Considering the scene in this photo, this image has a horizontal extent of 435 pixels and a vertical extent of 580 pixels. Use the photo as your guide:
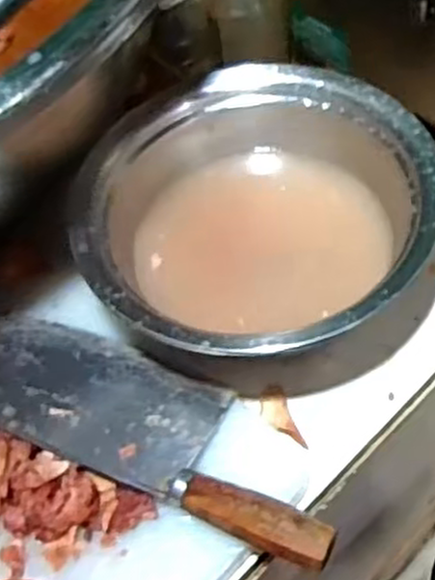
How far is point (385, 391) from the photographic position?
0.545m

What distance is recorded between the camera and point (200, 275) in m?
0.611

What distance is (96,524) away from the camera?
19.38 inches

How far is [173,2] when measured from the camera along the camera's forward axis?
147.5 cm

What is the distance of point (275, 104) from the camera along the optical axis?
604 millimetres

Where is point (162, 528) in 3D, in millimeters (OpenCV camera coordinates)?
(-35, 154, 498)

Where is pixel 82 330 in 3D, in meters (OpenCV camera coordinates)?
(-0.098, 0.030, 0.573)

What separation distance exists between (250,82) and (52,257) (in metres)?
0.203

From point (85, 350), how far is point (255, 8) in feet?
3.546

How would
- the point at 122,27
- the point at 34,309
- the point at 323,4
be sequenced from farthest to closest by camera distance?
the point at 323,4 > the point at 34,309 > the point at 122,27

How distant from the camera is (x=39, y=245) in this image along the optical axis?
0.609 m

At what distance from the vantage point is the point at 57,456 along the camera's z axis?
19.89 inches

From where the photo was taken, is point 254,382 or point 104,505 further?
point 254,382

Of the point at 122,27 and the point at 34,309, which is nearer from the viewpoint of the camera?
the point at 122,27

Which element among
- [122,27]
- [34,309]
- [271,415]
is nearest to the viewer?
[122,27]

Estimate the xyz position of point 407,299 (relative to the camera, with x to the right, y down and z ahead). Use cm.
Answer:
(14.5, 0.7, 58.2)

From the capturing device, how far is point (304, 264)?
622 millimetres

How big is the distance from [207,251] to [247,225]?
39 millimetres

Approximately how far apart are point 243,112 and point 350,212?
0.380ft

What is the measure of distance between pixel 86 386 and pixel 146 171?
0.554 feet

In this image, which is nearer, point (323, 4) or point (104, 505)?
point (104, 505)

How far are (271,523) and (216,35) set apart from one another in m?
1.267

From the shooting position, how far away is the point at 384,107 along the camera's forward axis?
22.68 inches
